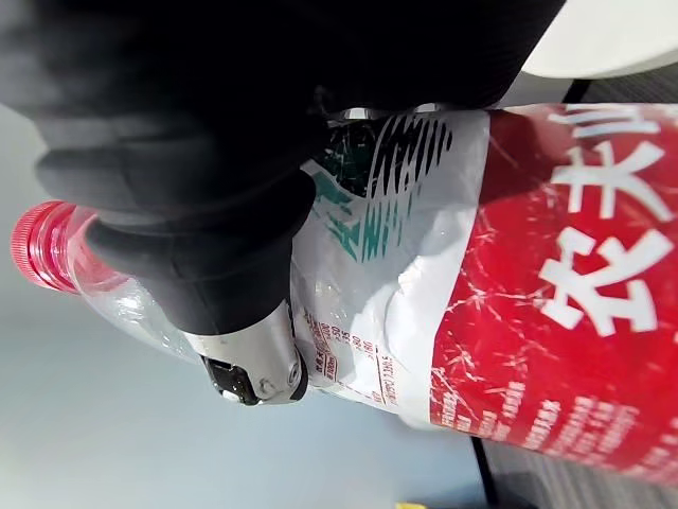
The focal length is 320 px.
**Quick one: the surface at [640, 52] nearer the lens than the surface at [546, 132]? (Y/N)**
N

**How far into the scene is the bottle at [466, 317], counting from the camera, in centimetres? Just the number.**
6.4

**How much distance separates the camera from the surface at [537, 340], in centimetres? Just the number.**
6.0

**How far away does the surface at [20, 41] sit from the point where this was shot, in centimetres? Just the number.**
3.5

